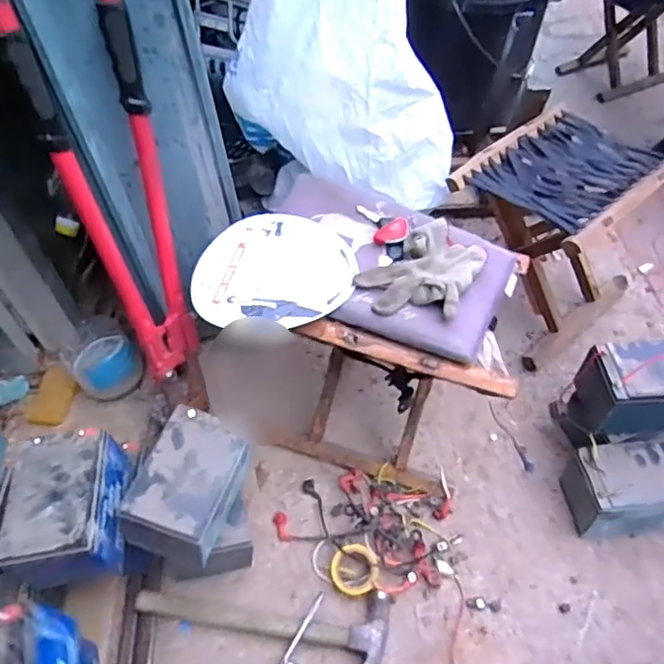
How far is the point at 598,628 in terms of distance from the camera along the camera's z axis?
2.533ft

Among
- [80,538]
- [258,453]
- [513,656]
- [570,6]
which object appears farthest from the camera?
[570,6]

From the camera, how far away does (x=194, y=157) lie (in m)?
0.79

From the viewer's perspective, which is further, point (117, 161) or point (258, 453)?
point (258, 453)

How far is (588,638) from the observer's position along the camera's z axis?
764 millimetres

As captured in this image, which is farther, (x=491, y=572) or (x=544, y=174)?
(x=544, y=174)

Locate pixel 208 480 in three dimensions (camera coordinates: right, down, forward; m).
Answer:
(-0.141, 0.171, 0.669)

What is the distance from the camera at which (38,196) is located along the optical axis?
37.16 inches

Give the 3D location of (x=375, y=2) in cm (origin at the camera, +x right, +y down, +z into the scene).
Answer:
(5.8, -42.9, 77.7)

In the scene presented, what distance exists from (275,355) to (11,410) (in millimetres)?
436

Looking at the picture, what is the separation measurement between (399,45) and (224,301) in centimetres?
43.8

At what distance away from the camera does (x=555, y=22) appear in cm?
202.0

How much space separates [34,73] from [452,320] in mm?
505

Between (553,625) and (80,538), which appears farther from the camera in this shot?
(553,625)

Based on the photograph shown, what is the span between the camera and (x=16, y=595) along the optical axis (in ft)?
2.19

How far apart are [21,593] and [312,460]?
0.41 meters

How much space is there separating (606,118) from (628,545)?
132.3cm

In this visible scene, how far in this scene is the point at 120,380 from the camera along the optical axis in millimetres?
946

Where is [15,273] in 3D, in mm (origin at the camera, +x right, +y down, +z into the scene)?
(-472, -87, 883)

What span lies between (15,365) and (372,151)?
68.2 cm

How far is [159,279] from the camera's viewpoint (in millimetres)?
826

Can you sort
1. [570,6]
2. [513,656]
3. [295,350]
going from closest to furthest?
[513,656] < [295,350] < [570,6]

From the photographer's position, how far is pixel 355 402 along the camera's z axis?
3.267 feet
